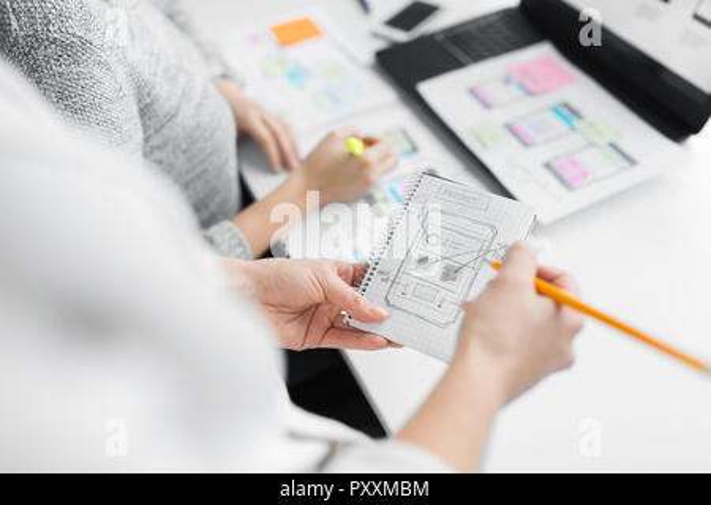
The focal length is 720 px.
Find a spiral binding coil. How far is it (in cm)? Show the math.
Position in the image: (389, 234)
Opposite edges: (345, 321), (422, 171)
Size in pixels = √((422 − 345)² + (321 − 171)²) = 169 px
True size ≈ 15.0 cm
Depth = focal length × true size / size in pixels = 720 × 15.0 / 169 = 63.9 cm
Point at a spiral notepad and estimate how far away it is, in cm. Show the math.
Position in the image: (438, 261)
Opposite edges: (387, 338), (481, 191)
Size in pixels = √((481 − 387)² + (338 − 191)²) = 174 px
True size ≈ 15.0 cm
Depth = focal length × true size / size in pixels = 720 × 15.0 / 174 = 62.1 cm
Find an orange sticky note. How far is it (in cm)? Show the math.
Position in the image: (296, 32)
Opposite edges: (274, 35), (319, 29)
Size in pixels = √((319 − 274)² + (35 − 29)²) = 45 px
True size ≈ 6.0 cm
Depth = focal length × true size / size in pixels = 720 × 6.0 / 45 = 96.0 cm
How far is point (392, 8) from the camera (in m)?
0.977
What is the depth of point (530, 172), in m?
0.759
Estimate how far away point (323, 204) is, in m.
0.770
